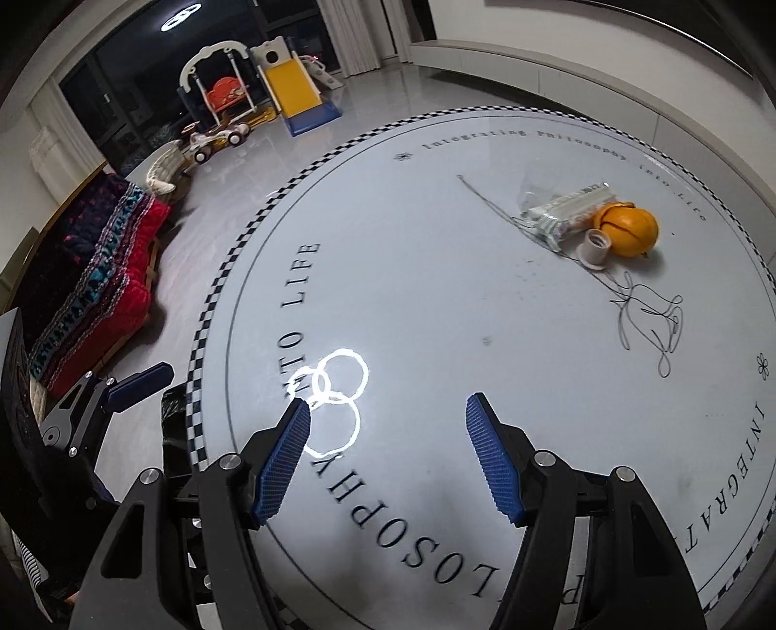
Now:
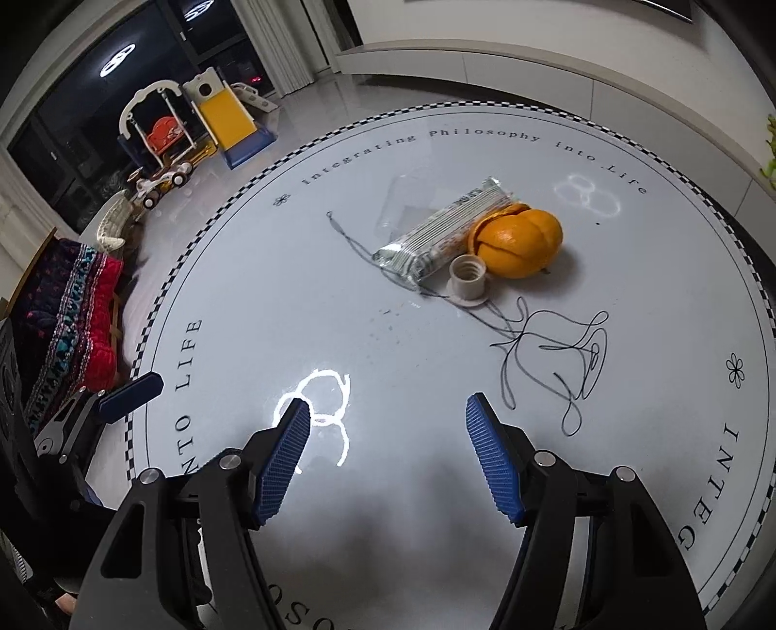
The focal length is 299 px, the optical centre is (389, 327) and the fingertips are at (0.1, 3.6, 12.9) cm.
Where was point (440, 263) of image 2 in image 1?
[573, 232]
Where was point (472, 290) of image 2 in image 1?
[598, 256]
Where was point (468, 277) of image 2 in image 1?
[599, 245]
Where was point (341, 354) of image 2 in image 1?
[493, 289]
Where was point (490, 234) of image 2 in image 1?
[614, 217]
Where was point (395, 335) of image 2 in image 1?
[539, 279]
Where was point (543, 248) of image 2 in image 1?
[650, 236]
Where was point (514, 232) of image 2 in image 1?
[632, 220]
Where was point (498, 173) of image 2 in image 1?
[599, 178]
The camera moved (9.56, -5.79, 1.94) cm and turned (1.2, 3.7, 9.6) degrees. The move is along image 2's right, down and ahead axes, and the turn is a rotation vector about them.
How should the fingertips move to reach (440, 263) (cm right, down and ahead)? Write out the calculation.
In image 1: (573, 232)
Lens distortion: too large to triangulate
Estimated depth ~ 21.0 cm
Right of the camera ~ 3.7 cm
Down from the camera ~ -4.6 cm
From the fingertips = (right, down, depth) - fingertips = (3.7, -4.6, 21.0) - (0.1, 3.6, 12.9) = (3.6, -8.2, 8.1) cm
If I closed now, would that point be between the fingertips? no
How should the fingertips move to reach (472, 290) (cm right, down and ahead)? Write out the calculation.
In image 1: (598, 256)
Lens distortion: too large to triangulate
Estimated depth ~ 19.2 cm
Right of the camera ~ 5.5 cm
Down from the camera ~ -2.4 cm
From the fingertips = (right, down, depth) - fingertips = (5.5, -2.4, 19.2) - (0.1, 3.6, 12.9) = (5.4, -6.0, 6.3) cm
If I closed now, would that point be between the fingertips? no
